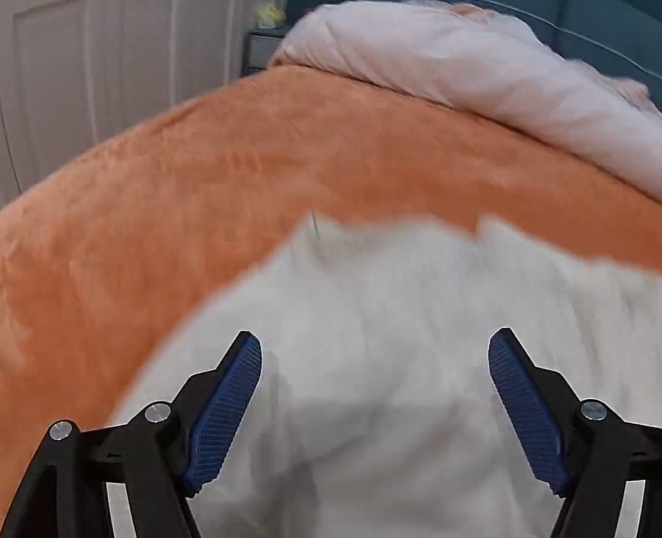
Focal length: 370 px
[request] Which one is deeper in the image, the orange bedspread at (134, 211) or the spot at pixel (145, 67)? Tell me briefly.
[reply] Farther: the spot at pixel (145, 67)
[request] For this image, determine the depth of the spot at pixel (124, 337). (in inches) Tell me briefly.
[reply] About 9.0 inches.
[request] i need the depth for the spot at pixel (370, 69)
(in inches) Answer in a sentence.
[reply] The depth is 30.3 inches.
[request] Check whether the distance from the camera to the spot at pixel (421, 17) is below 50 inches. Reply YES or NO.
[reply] YES.
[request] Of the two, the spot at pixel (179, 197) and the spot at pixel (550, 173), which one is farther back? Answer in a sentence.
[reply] That's the spot at pixel (550, 173).
